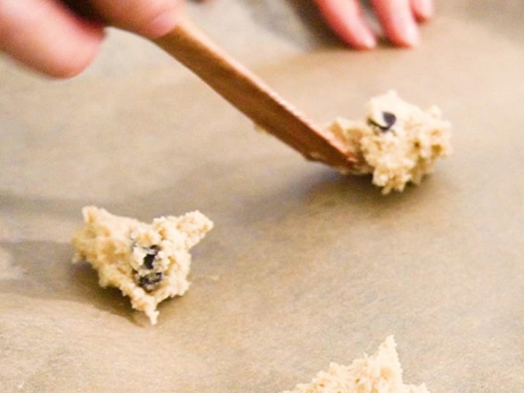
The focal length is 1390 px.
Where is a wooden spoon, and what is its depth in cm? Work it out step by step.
Pixel: (251, 95)
Edges: (168, 32), (352, 168)
Span in pixels = √((352 − 168)² + (168 − 32)²) = 229 px
Actual span ≈ 9.0 cm
Distance = focal length × actual span / span in pixels = 1390 × 9.0 / 229 = 54.6 cm
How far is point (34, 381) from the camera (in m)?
0.467
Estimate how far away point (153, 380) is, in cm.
48.6
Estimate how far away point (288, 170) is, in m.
0.599
